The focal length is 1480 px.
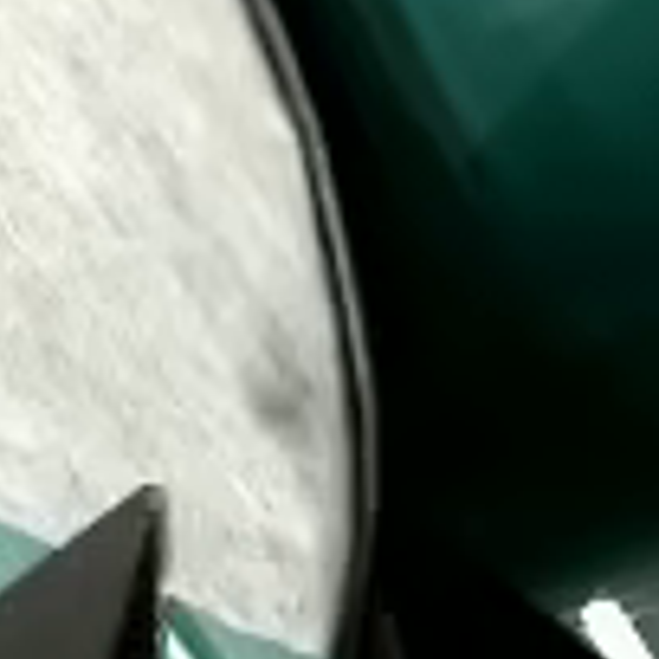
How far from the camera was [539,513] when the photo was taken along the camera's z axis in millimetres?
165

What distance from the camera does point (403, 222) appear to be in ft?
0.49

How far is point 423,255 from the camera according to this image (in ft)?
0.50

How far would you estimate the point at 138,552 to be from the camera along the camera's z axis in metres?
0.17

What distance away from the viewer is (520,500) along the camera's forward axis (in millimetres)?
165

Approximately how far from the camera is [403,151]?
0.473 ft

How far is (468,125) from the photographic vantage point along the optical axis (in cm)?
14.9
